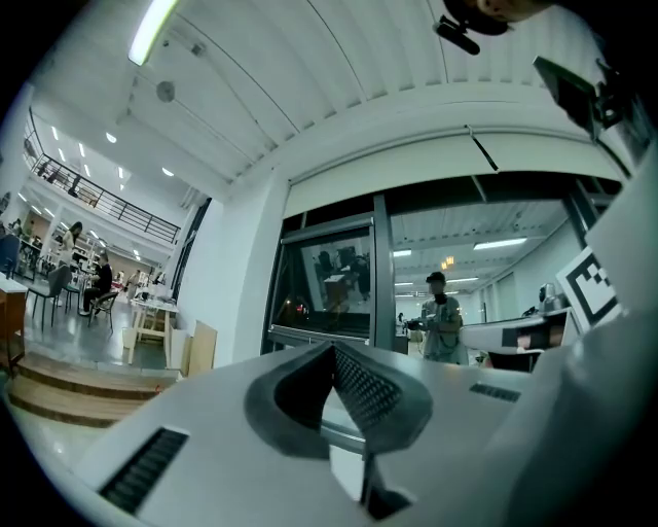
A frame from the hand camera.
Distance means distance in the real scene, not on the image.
Checking: how far is point (209, 259) from point (204, 150)? Round it. Spell it out.
One hundred thirty-six centimetres.
Tell me whether point (209, 259) is closer to the camera than point (348, 185). (Y/N)
N.
Point (293, 165) from point (348, 185), distance? Round it. Spell it out.
Sixty-seven centimetres.
If I'm looking through this camera, how far away is point (298, 166)? Round it. Spell it out.
One hundred thirty-seven centimetres.
Report the depth value at point (384, 182). Round it. Spell it out.
Ninety-six centimetres.
Guess how far point (334, 221) is from the lens. Round it. Spell it out.
One hundred thirteen centimetres.
Are the camera and point (293, 165) more than 70 centimetres apart? (Y/N)
Y.
Find the distance between point (298, 166) and point (384, 182). Round it. Spell it out.
Eighty-nine centimetres.
